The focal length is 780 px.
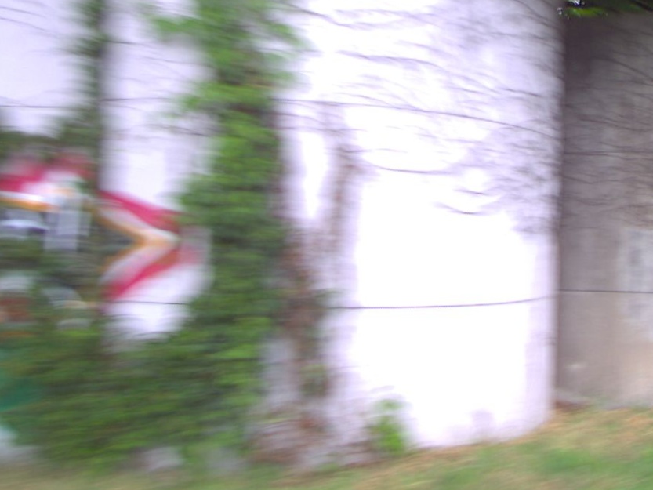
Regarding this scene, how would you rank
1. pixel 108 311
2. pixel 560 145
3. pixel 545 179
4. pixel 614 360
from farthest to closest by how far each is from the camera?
pixel 614 360 → pixel 560 145 → pixel 545 179 → pixel 108 311

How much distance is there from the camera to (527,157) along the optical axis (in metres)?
6.84

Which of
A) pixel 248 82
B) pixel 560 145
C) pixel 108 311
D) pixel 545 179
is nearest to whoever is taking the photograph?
pixel 248 82

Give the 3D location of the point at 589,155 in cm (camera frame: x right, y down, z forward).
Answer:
(295, -97, 847)

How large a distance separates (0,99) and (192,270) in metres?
2.18

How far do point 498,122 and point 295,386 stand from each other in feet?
8.91

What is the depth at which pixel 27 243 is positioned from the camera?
6.65 meters

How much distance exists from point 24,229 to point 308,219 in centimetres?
242

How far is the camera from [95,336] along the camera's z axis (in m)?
6.08

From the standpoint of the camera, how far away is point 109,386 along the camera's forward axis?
20.2 feet

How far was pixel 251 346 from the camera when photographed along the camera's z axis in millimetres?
5971

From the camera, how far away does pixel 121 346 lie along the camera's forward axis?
6187 mm

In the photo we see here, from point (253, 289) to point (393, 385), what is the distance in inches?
55.8

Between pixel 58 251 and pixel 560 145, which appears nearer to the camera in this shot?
pixel 58 251

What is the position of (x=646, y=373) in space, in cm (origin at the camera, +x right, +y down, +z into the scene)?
(355, 137, 823)

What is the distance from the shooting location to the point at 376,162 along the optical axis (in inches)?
240

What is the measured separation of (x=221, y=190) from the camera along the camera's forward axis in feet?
18.7

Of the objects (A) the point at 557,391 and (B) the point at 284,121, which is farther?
(A) the point at 557,391

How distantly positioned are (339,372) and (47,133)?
9.85 ft

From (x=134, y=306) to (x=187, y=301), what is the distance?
61cm

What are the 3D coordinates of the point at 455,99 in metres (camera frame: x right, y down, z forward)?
(1.06, -1.14, 6.30)

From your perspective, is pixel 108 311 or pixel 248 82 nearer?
pixel 248 82

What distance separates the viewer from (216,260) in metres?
5.82
